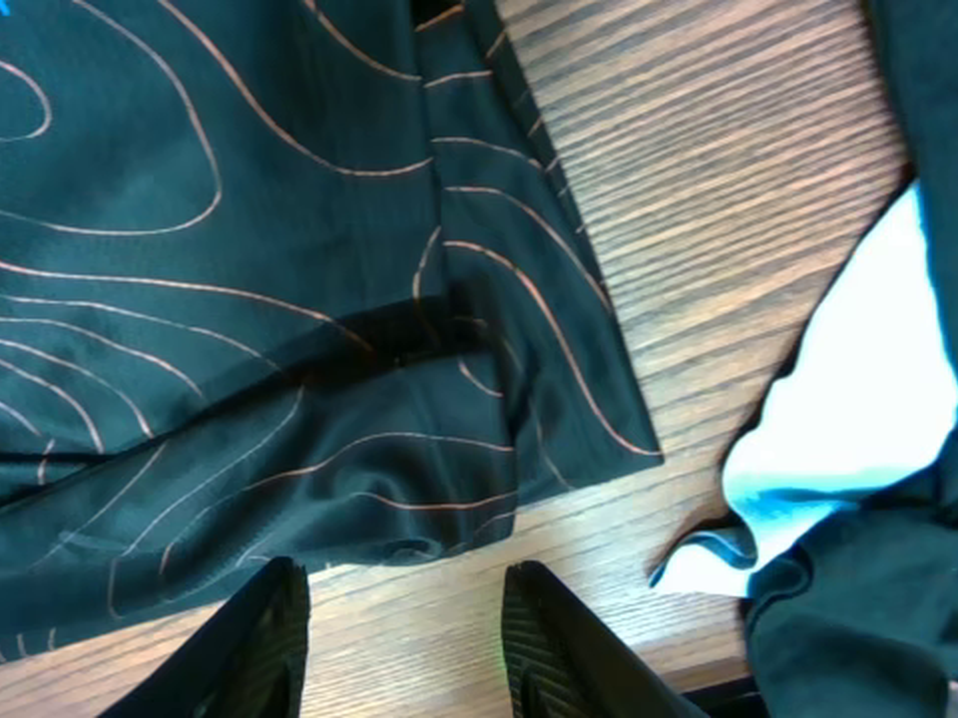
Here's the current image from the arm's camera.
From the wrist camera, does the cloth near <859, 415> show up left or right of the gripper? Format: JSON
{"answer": "right"}
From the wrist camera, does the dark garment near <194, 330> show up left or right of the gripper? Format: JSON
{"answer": "left"}
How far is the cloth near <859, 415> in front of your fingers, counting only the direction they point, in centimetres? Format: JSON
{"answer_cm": 8.5}
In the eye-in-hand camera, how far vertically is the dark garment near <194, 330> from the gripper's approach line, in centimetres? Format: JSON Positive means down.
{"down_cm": -1.3}
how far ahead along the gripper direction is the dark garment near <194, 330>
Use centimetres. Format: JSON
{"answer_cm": 7.0}
